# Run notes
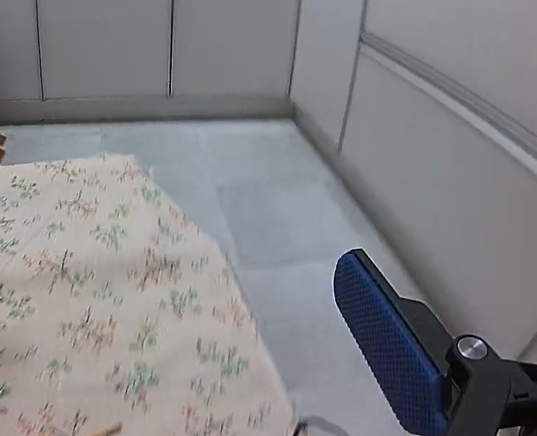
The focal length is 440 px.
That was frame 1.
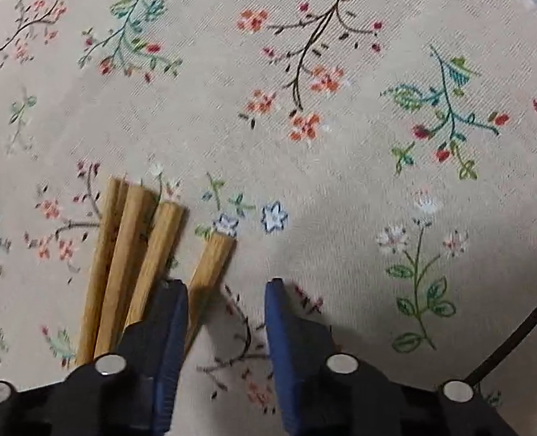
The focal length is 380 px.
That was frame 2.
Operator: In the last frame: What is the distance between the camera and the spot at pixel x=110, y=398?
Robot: 6.9 cm.
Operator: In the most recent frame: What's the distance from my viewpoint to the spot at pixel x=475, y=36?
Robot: 10.6 cm.
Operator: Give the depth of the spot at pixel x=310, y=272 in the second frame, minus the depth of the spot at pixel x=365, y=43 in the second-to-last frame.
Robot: -83.0 cm.
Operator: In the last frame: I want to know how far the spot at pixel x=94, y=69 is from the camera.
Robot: 14.4 cm.
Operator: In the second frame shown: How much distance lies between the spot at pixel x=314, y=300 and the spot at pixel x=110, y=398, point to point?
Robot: 7.7 cm.
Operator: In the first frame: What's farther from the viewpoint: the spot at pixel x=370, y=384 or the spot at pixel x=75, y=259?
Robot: The spot at pixel x=370, y=384.
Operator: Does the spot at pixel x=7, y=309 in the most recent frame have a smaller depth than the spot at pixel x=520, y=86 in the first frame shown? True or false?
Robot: True.
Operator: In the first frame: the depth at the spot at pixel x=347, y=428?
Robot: 62.8 cm.
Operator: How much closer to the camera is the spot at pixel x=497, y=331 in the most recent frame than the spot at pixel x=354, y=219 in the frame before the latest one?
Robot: 96.1 cm.
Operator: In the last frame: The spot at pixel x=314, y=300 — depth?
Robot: 12.9 cm.
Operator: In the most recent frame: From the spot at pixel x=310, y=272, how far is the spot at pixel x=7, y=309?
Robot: 16.2 cm.
